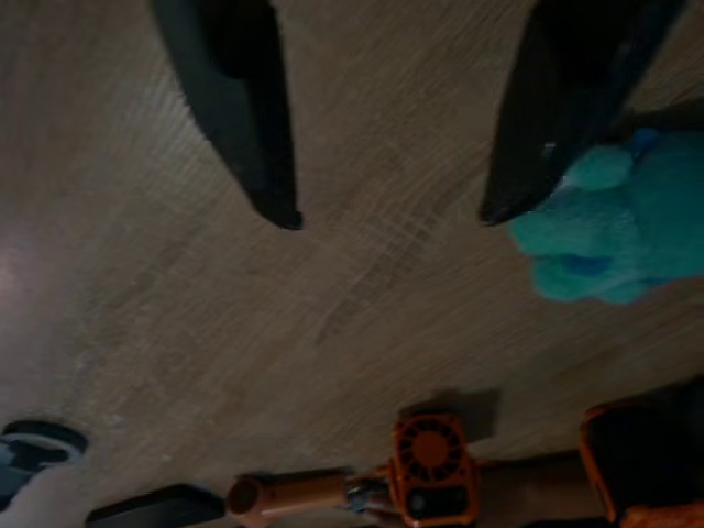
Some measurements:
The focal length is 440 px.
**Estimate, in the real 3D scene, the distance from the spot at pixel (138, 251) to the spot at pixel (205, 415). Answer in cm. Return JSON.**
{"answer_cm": 21.7}

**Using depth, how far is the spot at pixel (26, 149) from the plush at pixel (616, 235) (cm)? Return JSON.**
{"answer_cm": 27.7}

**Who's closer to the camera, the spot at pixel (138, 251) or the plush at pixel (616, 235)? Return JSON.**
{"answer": "plush at pixel (616, 235)"}

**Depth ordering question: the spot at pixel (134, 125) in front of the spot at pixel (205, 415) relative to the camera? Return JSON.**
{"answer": true}

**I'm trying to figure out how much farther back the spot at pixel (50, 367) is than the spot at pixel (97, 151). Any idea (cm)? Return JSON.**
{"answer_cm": 15.4}

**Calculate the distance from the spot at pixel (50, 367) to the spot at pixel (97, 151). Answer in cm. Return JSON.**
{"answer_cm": 24.6}

